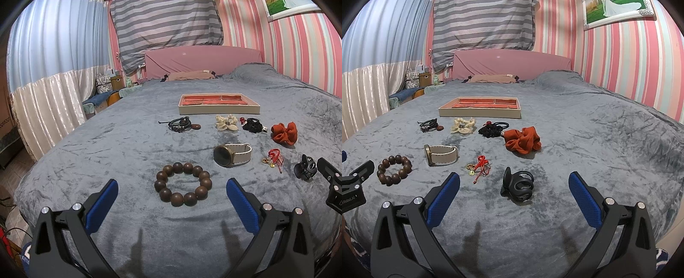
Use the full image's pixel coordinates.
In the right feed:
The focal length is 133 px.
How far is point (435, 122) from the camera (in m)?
0.38
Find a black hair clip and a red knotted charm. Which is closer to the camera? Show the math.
Black hair clip: pixel (517, 185), depth ≈ 18.7 cm
Red knotted charm: pixel (481, 165), depth ≈ 23.2 cm
Comparison: 18.7 < 23.2
Answer: black hair clip
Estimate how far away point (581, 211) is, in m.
0.16
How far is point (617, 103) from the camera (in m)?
0.51
